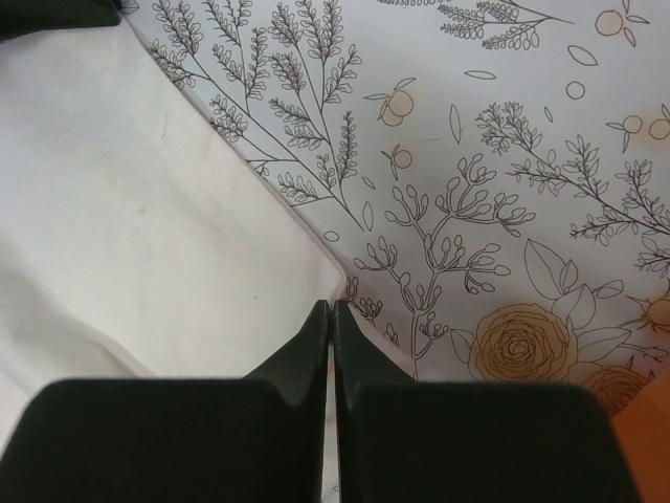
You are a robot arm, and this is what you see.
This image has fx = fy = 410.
1. Given pixel (642, 454) and pixel (464, 292), return the one closer to the camera.
pixel (642, 454)
2. Can you tell how far pixel (370, 228) is from the camera (centimeters)? Digits only.
16.6
3. Say the depth of pixel (631, 73). Report lengths in centimeters. Digits only.
13.9
4. Which is the more faraway one, pixel (640, 159) or pixel (439, 478)?
pixel (640, 159)
5. What distance is pixel (253, 27) from the camera at (centimeters)? Digits only.
15.8
6. What is the true 3D distance from pixel (464, 292) to pixel (370, 228) (centimeters)? Digits only.
4.5
7. In three-dimensional space, how far apart are pixel (253, 27) and pixel (640, 159) (centimeters)? Digits only.
15.0
